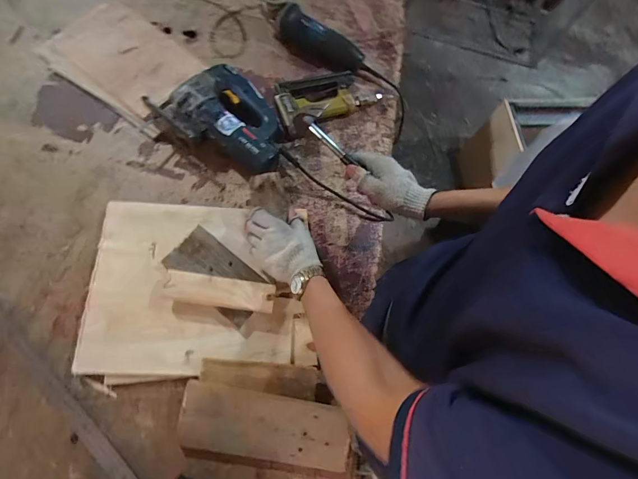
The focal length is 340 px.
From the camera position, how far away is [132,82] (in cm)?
70.1

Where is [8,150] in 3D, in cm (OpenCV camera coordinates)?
(-58.7, -16.9, 65.1)

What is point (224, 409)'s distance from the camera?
0.517 metres

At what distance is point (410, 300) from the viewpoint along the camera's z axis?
40.1 centimetres

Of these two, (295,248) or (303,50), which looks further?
(303,50)

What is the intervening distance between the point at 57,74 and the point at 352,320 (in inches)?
30.30

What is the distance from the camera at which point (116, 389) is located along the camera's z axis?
0.543 metres

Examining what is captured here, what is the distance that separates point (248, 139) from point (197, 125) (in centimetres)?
9.7

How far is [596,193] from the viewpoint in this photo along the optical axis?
195 mm

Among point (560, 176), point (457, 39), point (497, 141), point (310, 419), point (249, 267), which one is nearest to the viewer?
point (560, 176)

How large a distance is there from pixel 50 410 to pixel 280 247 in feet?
1.411

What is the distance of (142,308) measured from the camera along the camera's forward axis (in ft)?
1.878

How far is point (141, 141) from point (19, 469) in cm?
56.5

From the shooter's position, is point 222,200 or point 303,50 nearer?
point 222,200

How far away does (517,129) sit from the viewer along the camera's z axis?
1200 millimetres

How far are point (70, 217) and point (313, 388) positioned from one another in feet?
1.737

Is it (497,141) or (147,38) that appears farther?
(497,141)

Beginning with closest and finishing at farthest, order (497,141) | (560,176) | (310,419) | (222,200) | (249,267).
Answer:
(560,176), (310,419), (249,267), (222,200), (497,141)

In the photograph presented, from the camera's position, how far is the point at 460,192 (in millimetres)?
492

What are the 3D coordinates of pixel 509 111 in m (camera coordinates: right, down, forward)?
(0.670, -0.448, 1.207)

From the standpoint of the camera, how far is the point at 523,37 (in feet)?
5.303

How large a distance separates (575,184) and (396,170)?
11.98 inches

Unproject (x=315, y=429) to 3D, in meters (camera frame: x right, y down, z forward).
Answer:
(-0.005, 0.294, 0.533)
